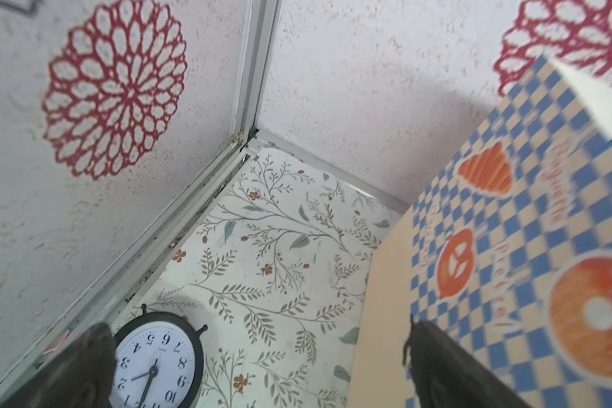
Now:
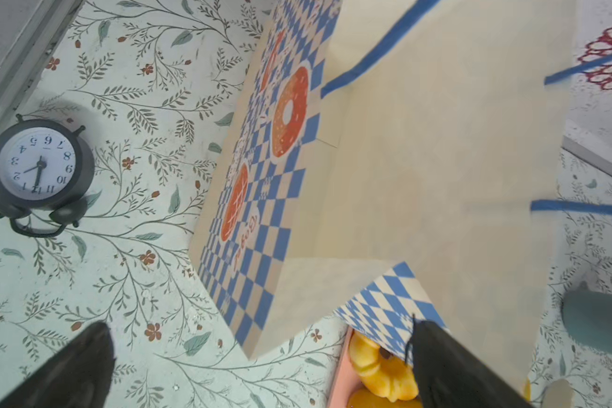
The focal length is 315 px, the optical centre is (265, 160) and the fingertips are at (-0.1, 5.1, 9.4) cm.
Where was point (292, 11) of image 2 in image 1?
[477, 213]
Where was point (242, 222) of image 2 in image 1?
out of view
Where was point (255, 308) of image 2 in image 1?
out of view
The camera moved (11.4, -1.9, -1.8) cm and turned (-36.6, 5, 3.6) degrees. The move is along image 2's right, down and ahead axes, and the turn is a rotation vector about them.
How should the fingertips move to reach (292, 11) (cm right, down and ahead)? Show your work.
In image 1: (477, 213)
Lens distortion: small
Corrected for the turn = (477, 213) rotated by (36.6, -5, -3.6) degrees = (457, -12)
Parallax in x = 457 - 292 = 165 px
Pixels from centre = 457 - 265 = 192 px
Depth = (focal length × move right - pixels from centre × move ahead) / parallax = (315 × 11.4 - 192 × (-1.8)) / 165 = (3591 - (-345.6)) / 165 = 3936.6 / 165 = 23.9 cm
Right of the camera ≈ 2.1 cm
Down from the camera ≈ -10.6 cm
Offset = (right, down, depth) - fingertips = (2.1, -10.6, 23.9) - (-0.1, 5.1, 9.4) = (2.2, -15.7, 14.5) cm
Would closing now pinch that exact spot? no
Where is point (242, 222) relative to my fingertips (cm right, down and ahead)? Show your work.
In image 1: out of view, so can't triangulate
Depth by eye ≈ 18.3 cm
Right of the camera ≈ -1.4 cm
Down from the camera ≈ 3.3 cm
Offset = (right, down, depth) - fingertips = (-1.4, 3.3, 18.3) - (-0.1, 5.1, 9.4) = (-1.3, -1.8, 8.9) cm
Would closing now pinch that exact spot? no
